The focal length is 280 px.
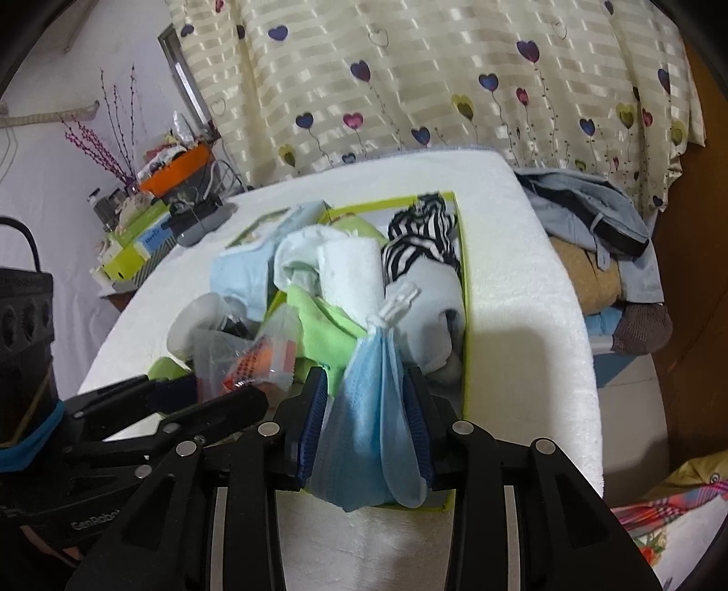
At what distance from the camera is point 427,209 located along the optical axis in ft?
0.746

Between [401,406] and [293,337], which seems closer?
[401,406]

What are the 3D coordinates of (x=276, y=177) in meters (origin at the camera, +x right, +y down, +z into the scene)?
(-0.240, -0.357, 0.701)

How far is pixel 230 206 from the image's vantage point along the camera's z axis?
0.606m

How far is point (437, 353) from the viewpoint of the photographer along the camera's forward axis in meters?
0.145

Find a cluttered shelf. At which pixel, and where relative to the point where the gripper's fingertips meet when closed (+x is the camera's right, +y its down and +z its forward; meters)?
[173, 172], offset (-0.610, -0.462, 0.547)

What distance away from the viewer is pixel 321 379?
0.109m

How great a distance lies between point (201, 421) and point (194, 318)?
0.153 m

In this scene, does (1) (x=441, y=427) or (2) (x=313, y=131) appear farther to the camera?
(2) (x=313, y=131)

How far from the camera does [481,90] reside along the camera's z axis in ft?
1.497

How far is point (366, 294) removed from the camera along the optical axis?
0.186 m

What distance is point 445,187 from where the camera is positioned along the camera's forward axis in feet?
1.145

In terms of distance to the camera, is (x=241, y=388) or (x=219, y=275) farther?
(x=219, y=275)

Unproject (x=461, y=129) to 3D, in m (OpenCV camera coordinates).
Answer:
(0.246, -0.437, 0.568)

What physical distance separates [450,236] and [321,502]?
21.6cm

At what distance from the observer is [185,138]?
712 mm

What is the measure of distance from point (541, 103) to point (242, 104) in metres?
0.763

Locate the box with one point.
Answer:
[463, 291]

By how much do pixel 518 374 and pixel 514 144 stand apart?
2.107ft
